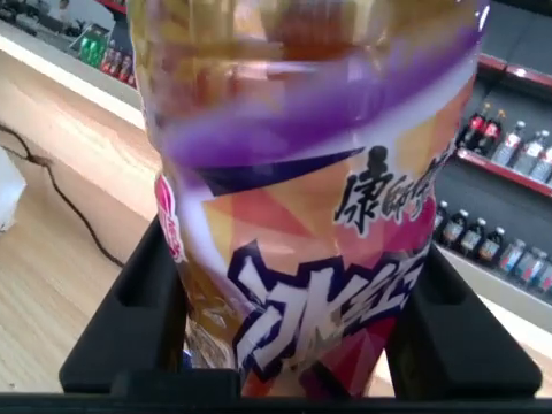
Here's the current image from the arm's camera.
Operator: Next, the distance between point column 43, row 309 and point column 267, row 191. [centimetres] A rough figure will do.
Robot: 40 centimetres
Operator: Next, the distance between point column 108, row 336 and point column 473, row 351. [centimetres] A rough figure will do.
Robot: 7 centimetres
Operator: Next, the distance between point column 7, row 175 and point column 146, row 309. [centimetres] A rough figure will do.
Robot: 44 centimetres
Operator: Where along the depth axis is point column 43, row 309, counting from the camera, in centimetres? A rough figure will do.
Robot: 37 centimetres
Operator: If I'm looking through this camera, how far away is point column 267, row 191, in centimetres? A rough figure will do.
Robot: 6 centimetres
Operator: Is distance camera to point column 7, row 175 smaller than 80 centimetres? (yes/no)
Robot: yes
